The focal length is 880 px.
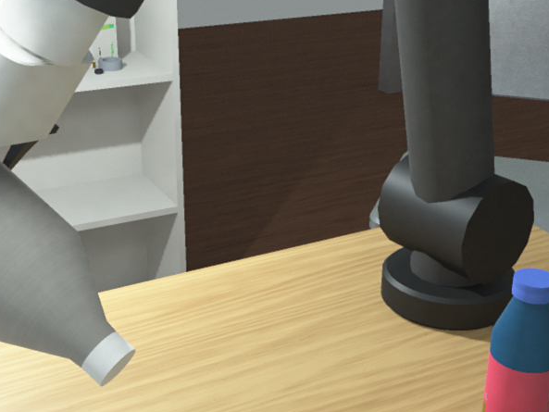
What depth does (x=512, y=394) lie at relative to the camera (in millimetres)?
632

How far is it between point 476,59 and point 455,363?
0.896ft

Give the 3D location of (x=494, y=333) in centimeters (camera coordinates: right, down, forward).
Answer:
(16.0, 9.3, 63.7)

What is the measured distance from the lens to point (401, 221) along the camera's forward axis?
86.6 centimetres

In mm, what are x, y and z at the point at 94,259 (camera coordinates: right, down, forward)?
(-440, 132, 2168)

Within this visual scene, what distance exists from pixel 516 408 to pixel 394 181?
300mm

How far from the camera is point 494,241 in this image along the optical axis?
2.738 feet

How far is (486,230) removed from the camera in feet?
2.693

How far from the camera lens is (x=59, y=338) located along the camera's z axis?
0.525 metres

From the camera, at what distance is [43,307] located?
51.8 centimetres

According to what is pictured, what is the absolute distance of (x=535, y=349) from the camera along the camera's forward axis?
615 millimetres

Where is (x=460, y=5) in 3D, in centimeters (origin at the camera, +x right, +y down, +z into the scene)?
(15.5, -16.7, 73.2)

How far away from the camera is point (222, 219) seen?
2669mm

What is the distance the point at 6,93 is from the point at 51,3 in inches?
2.18

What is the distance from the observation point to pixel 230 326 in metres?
0.859
